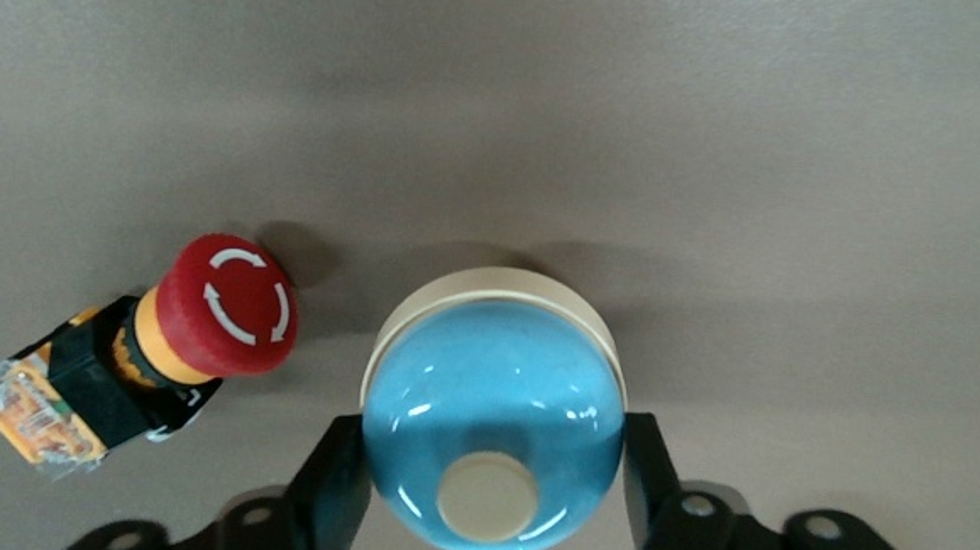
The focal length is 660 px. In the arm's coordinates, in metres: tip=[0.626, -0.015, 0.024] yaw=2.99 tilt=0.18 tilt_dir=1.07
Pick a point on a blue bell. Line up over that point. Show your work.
Blue bell: pixel (495, 432)
Spot straight below the gripper: (493, 442)
Offset right in the picture: about 0.005 m
Offset up in the picture: about 0.027 m
Picture right, in the arm's axes = (cos(yaw), sin(yaw)) = (cos(2.99), sin(2.99)) = (-0.989, 0.151)
Picture up, in the arm's axes = (-sin(yaw), cos(yaw)) = (-0.151, -0.989)
Move = offset right * picture right + offset up * picture up = 0.005 * (-0.989, 0.151) + 0.027 * (-0.151, -0.989) = (-0.009, -0.026) m
Goal = tip + move = (0.626, -0.015) + (-0.009, -0.026) = (0.617, -0.041) m
Distance to move = sqrt((-0.009)^2 + (-0.026)^2) = 0.028 m
Lined up before moving (within 0.02 m)? 0.028 >= 0.02, so no
